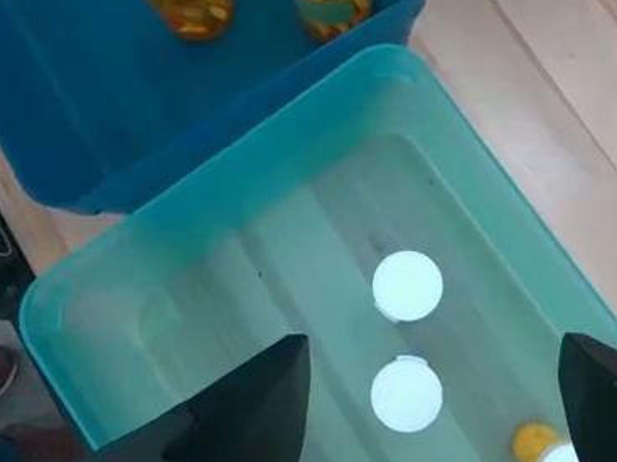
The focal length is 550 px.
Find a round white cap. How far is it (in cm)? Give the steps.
Position in the image: (407, 280)
Edges: (373, 286), (442, 286)
Size in pixels = 442 - 373 = 69 px
Real size ~ 2.5 cm
Distance = focal length * real size / size in pixels = 550 * 2.5 / 69 = 19.9 cm
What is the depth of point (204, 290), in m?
0.272
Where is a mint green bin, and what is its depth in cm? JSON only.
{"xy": [363, 177], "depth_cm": 27.2}
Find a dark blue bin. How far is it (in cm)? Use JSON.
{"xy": [115, 103], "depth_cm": 28.5}
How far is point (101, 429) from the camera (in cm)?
21.8
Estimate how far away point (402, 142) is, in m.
0.273
